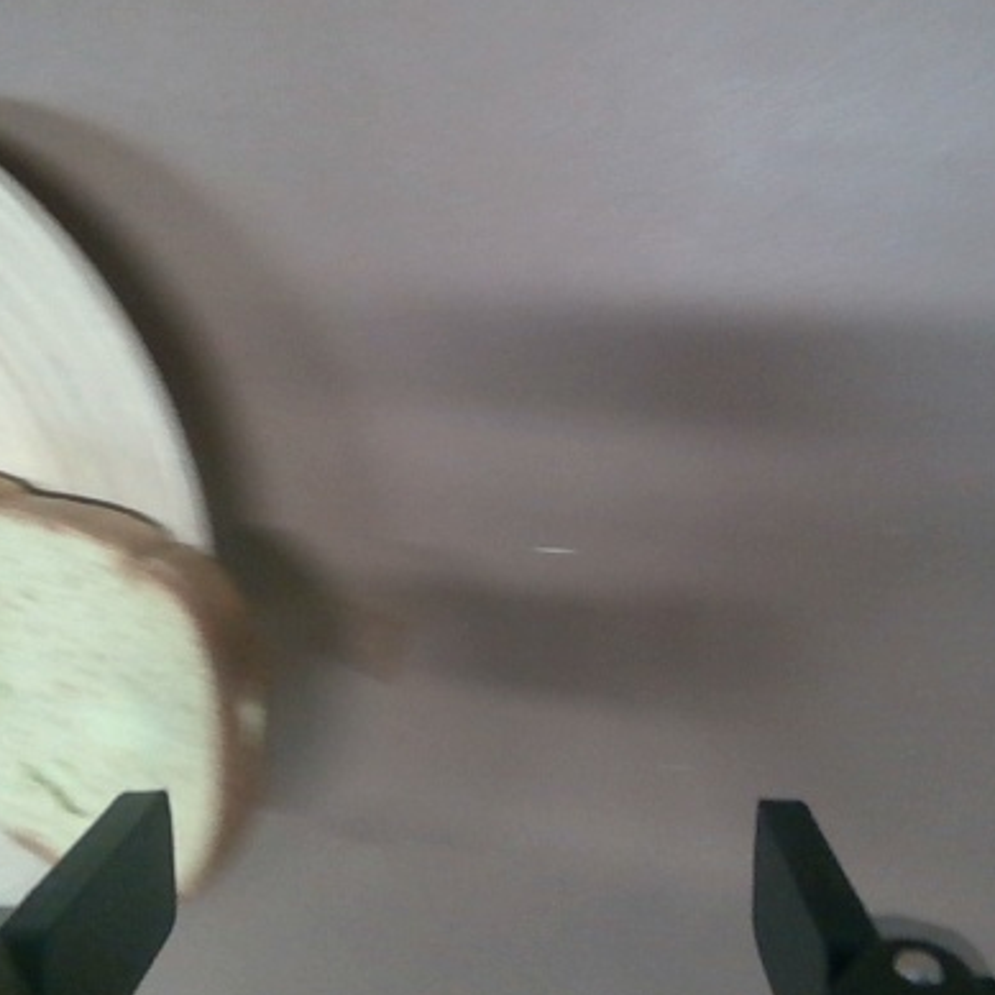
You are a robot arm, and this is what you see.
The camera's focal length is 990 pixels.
Distance of the bread at pixel (85, 643) from the lens (cm)?
28.3
Does the end effector have to travel left to line up with the bread at pixel (85, 643)?
Yes
